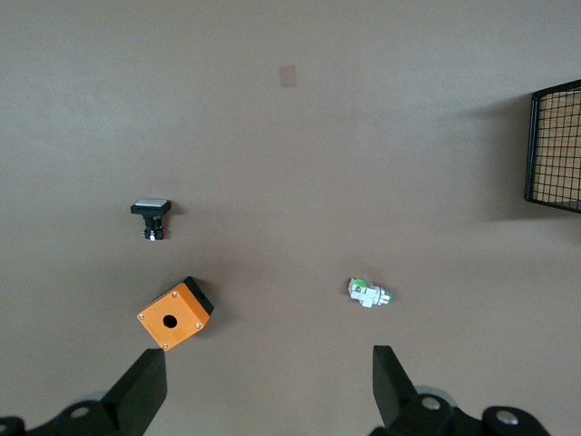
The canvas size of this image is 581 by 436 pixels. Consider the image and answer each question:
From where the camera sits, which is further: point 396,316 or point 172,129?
point 396,316

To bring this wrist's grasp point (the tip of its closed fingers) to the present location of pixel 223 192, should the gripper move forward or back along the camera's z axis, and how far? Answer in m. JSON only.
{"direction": "forward", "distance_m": 0.376}

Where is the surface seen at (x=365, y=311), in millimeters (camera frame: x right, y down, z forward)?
(118, 146, 576)

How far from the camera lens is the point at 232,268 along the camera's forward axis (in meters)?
0.57

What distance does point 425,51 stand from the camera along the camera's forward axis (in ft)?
1.59

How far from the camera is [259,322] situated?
1.930ft

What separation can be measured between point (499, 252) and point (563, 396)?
0.951 ft

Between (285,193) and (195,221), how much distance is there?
0.15 metres

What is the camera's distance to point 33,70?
0.51 m

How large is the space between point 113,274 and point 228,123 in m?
0.31

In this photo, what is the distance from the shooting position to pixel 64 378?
62.5cm

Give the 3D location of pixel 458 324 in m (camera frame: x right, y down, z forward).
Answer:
(0.272, 0.169, 0.575)

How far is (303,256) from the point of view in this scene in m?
0.56

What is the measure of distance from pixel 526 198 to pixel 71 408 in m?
0.59

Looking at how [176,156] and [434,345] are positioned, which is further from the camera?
[434,345]

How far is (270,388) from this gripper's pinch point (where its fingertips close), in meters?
0.51

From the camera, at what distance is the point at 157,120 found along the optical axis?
520 mm

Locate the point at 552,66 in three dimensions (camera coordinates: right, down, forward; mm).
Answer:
(359, -215, 484)

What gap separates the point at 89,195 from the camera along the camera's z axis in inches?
21.64

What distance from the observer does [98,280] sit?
1.907 ft

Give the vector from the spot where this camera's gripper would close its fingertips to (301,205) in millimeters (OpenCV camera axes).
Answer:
(23, -87, 376)

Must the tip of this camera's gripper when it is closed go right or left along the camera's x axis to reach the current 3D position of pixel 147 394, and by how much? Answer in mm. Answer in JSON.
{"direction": "left", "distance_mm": 45}

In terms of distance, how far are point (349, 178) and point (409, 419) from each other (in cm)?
45.0

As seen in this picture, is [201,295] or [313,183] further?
[201,295]

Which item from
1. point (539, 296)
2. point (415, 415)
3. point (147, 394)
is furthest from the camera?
point (539, 296)

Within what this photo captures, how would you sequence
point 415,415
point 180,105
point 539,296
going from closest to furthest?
point 415,415, point 180,105, point 539,296

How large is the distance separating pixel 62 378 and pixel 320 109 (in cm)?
64.5
